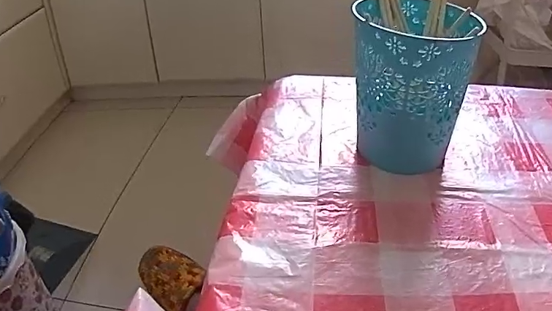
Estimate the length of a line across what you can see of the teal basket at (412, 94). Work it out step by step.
True span ≈ 10.5 cm
Opposite edges: (356, 79), (464, 97)
Apparent span = √((464 - 356)² + (97 - 79)²) = 109 px
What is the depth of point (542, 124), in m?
0.55
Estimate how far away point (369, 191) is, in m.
0.44
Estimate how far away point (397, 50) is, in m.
0.37
